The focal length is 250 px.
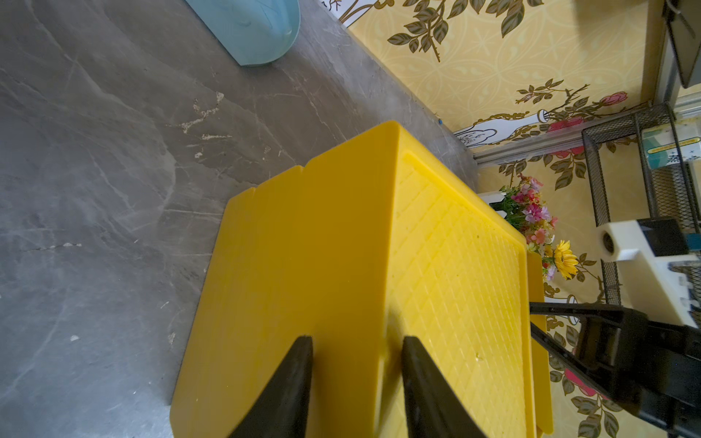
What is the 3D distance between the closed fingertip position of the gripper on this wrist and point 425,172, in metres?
0.076

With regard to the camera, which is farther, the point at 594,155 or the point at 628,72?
the point at 594,155

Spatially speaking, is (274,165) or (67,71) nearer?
(67,71)

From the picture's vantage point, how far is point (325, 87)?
1.202 ft

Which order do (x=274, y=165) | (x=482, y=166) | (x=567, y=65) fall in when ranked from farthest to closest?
(x=482, y=166) → (x=567, y=65) → (x=274, y=165)

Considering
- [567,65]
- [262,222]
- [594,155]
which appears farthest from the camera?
[594,155]

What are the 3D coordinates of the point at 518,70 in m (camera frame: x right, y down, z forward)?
(0.327, -0.261, 0.479)

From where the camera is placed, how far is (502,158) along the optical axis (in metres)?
0.727

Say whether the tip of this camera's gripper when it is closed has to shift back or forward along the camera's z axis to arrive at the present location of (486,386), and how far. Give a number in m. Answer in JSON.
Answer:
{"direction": "forward", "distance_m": 0.035}

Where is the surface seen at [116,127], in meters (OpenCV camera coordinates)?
(-0.198, -0.067, 0.205)

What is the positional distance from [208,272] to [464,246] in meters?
0.224

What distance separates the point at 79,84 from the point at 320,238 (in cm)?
24.1

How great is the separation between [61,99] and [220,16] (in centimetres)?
16.5

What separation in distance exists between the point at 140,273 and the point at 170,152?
104mm

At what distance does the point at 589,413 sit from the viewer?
52.5cm

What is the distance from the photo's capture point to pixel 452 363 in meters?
0.108

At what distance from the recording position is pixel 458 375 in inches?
4.36

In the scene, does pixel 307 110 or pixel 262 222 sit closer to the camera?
pixel 262 222

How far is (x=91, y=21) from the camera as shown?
201 millimetres

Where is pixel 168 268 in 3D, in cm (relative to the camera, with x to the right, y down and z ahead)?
(-16.5, 4.7, 21.9)

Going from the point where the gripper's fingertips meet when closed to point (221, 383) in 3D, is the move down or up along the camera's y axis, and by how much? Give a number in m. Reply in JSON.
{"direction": "down", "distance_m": 0.044}

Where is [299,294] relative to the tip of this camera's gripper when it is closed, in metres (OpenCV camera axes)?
(-0.023, -0.016, 0.014)

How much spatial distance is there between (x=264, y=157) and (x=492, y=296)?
0.857 ft

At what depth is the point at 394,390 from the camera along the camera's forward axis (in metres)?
0.078

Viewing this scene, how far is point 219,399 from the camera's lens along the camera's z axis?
142 mm

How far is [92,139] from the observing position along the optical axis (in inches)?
7.66

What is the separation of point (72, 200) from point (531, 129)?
2.745ft
